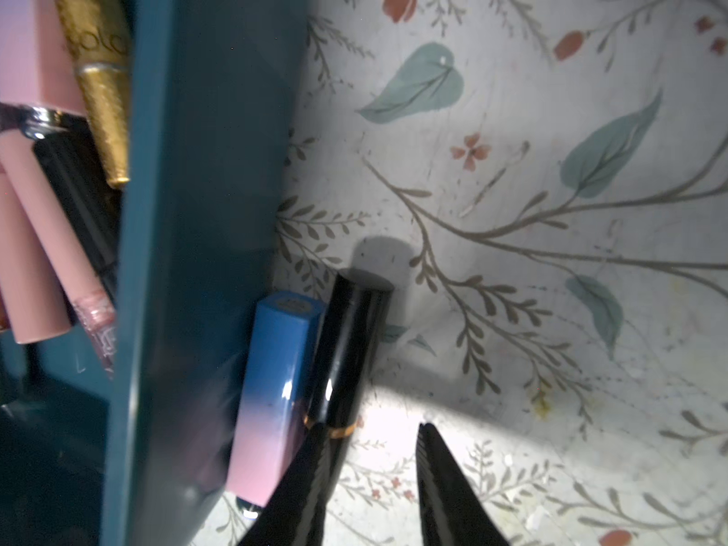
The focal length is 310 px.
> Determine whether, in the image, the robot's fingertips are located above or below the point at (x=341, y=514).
above
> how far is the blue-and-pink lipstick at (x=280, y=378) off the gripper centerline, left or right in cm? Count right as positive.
-3.3
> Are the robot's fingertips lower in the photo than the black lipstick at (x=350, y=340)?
yes
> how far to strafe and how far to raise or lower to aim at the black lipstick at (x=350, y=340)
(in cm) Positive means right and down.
(-0.9, -2.5)
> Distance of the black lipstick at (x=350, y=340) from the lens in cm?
9.8
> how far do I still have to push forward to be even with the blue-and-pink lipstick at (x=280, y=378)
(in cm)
1.3
